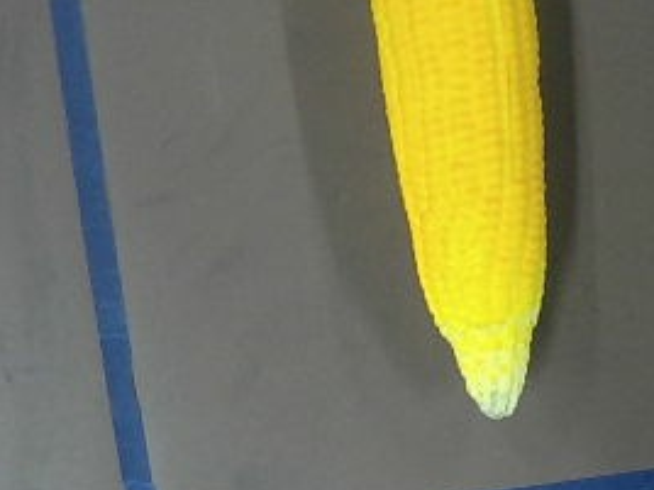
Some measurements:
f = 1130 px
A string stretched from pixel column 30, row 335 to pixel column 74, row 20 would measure 10.4 cm.
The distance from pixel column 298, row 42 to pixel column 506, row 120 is 8.0 cm.
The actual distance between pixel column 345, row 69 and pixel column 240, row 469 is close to 14.0 cm.
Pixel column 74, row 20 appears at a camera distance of 38.4 cm.
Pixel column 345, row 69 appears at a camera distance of 38.5 cm.
